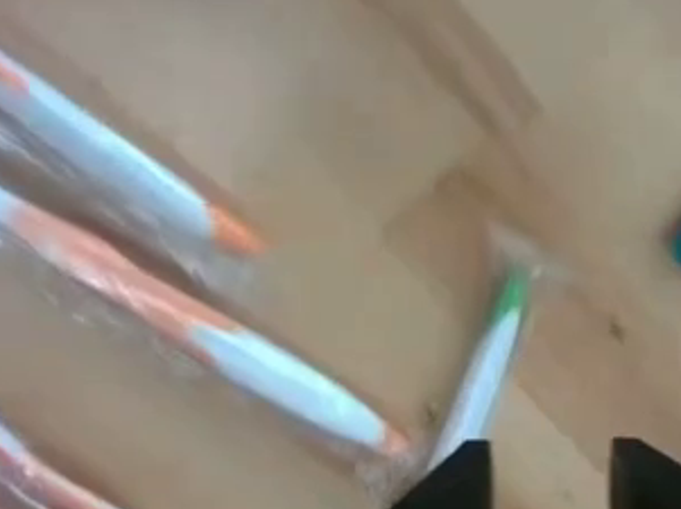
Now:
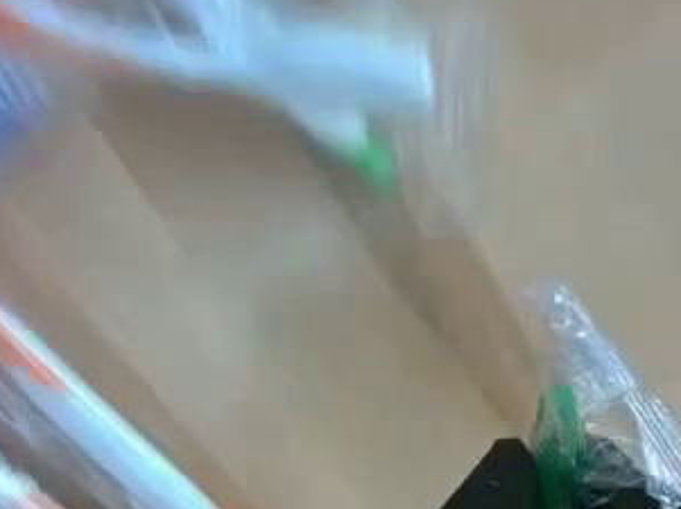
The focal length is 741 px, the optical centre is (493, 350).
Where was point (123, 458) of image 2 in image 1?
[96, 154]
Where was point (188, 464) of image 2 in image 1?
[158, 156]
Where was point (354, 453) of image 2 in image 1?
[307, 123]
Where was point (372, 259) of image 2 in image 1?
out of view
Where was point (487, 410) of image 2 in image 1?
[422, 63]
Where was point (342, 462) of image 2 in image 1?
[298, 133]
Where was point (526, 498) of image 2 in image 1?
on the gripper
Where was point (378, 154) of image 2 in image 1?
out of view
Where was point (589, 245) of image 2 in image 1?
out of view
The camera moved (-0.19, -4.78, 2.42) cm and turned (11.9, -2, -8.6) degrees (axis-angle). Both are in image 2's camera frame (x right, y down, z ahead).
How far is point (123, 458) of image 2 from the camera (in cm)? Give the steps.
Match in image 1: (96, 154)
Lens distortion: small
Without the rotation = (96, 154) rotated by (-11.9, 2, 8.6) degrees = (164, 262)
Parallax in y = 262 - 458 = -196 px
Pixels from centre = 262 - 350 = -88 px
Depth = (focal length · move down - pixels from centre · move ahead) / parallax = (741 · (-4.78) - (-88) · 2.42) / (-196) = (-3541.98 - (-212.96)) / (-196) = -3329.02 / (-196) = 17.0 cm
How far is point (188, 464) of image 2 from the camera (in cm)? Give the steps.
Match in image 1: (158, 156)
Lens distortion: small
Without the rotation = (158, 156) rotated by (-11.9, 2, 8.6) degrees = (220, 272)
Parallax in y = 272 - 464 = -192 px
Pixels from centre = 272 - 350 = -78 px
Depth = (focal length · move down - pixels from centre · move ahead) / parallax = (741 · (-4.78) - (-78) · 2.42) / (-192) = (-3541.98 - (-188.76)) / (-192) = -3353.22 / (-192) = 17.5 cm
